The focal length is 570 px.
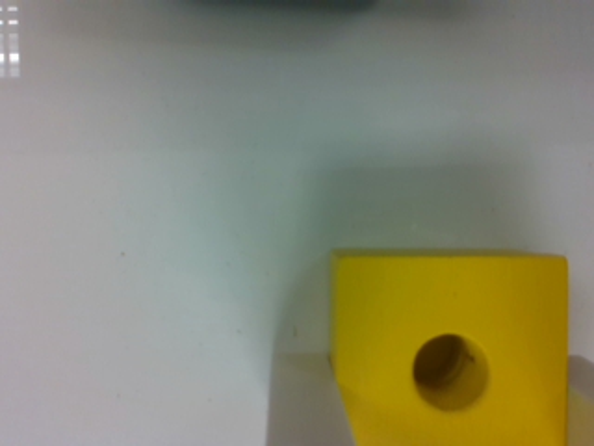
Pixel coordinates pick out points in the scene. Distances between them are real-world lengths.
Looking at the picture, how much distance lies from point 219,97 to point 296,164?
2.6cm

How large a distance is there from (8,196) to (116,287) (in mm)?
35

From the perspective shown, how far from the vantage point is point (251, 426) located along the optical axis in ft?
0.485

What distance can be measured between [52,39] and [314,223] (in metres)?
0.081

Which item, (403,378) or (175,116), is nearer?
(403,378)

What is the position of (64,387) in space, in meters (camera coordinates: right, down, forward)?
(-0.059, 0.042, 0.146)

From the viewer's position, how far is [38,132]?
0.145 metres

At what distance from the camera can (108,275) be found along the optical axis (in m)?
0.146

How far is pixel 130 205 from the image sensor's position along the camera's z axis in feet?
0.478

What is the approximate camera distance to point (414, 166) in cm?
14.8

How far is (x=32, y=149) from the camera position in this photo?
0.145 meters

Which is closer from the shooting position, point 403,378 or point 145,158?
point 403,378

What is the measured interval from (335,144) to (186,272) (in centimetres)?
5.1

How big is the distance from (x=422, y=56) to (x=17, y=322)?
0.124 metres

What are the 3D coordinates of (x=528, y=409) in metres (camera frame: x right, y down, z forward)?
(0.048, 0.039, 0.121)

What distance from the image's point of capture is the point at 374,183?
5.83 inches

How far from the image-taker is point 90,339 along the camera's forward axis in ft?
0.478

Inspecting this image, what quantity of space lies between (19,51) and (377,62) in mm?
91

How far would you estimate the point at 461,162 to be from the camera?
149 millimetres

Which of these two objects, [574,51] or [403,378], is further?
[574,51]

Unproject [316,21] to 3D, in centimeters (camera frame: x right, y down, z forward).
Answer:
(0.5, -5.2, 14.7)
